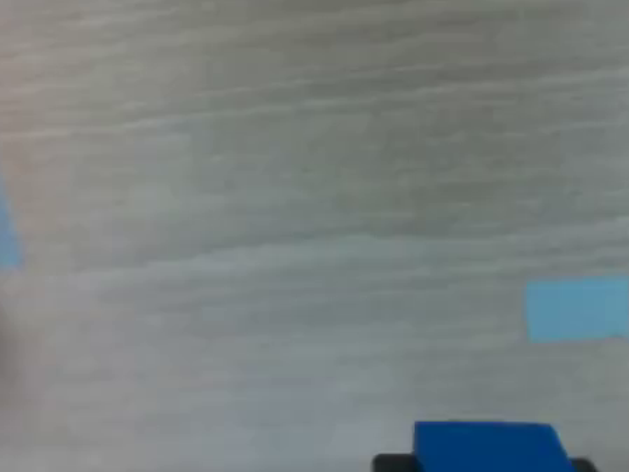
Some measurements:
1. Please report the distance between the lens and the point at [331, 460]. In inches, please.
10.4 inches
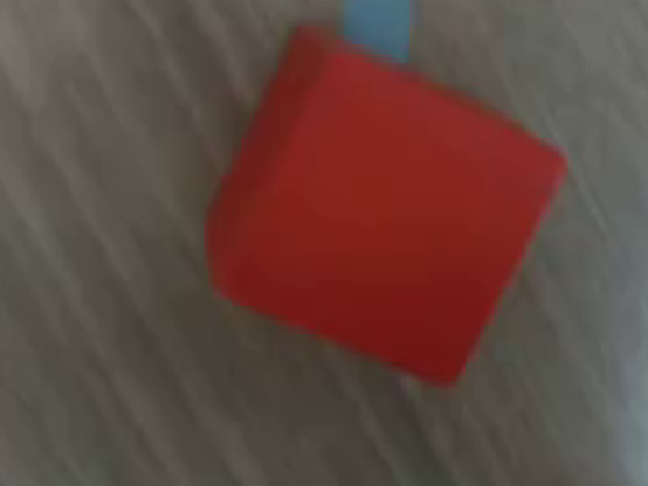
2. Please report the distance between the lens and the point at [513, 160]. In inches, please.
5.2 inches
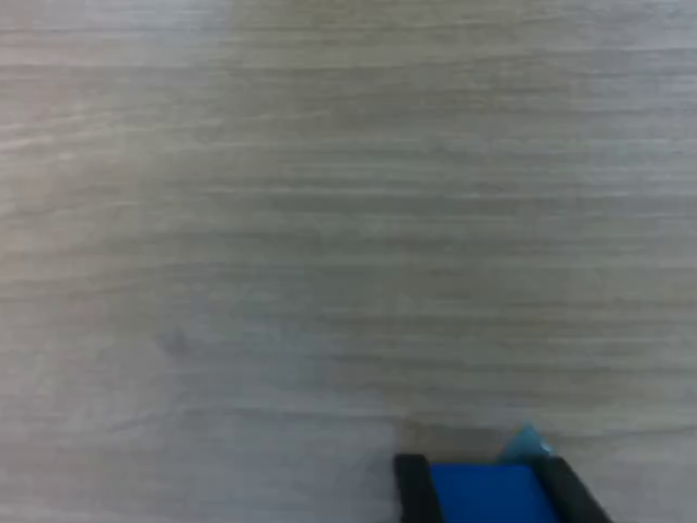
3. Please report the distance between the lens and the point at [138, 475]. In inches, please.
6.9 inches
